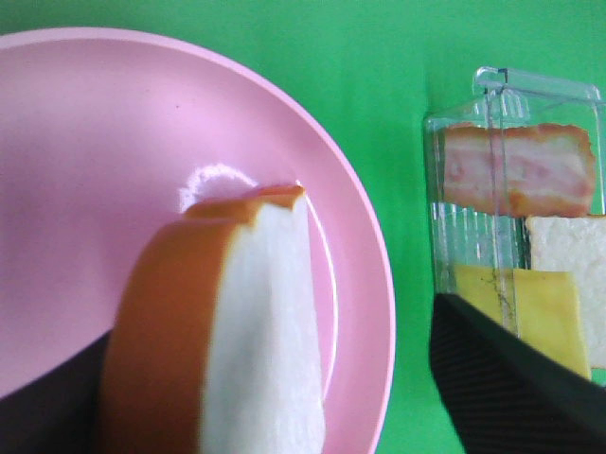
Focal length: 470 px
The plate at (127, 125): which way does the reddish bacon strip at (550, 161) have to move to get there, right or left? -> left
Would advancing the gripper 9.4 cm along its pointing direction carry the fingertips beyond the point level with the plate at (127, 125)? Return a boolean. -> true
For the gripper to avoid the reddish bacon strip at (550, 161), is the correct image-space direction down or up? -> down
